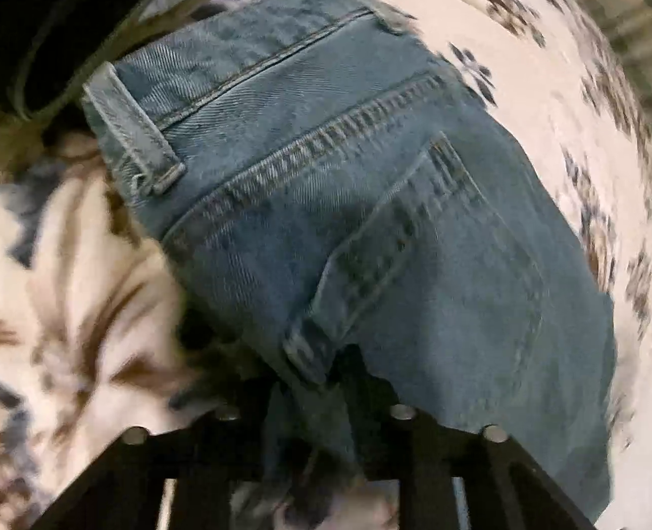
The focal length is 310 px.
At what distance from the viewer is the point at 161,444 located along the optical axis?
0.061 m

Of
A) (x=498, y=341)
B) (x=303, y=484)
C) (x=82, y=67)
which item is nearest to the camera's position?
(x=82, y=67)

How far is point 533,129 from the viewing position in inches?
8.85

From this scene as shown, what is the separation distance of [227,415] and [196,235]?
5.7 cm

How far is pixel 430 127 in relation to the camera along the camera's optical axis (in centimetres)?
13.6

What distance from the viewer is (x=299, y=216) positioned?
0.360 feet

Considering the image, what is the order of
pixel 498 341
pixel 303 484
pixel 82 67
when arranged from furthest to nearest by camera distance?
pixel 498 341 → pixel 303 484 → pixel 82 67

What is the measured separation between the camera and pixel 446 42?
0.194 metres

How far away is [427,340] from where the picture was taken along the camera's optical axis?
132 mm

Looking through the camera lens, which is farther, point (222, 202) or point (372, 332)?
point (372, 332)

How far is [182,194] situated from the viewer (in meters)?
0.093

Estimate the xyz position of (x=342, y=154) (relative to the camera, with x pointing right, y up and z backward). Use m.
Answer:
(0.007, 0.043, -0.116)

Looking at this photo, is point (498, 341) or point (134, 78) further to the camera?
point (498, 341)

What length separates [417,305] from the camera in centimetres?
13.1

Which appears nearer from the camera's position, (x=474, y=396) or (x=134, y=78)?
(x=134, y=78)

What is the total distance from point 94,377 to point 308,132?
5.16 inches

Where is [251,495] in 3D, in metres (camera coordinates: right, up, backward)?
(-0.034, -0.111, -0.116)

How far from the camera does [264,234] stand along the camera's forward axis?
0.104 metres

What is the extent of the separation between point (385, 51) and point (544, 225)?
14.9 cm

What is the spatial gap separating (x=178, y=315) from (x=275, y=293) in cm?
4.3

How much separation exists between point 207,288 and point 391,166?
0.290 feet

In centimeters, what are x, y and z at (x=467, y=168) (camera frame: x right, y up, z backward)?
(7.5, 5.1, -14.6)
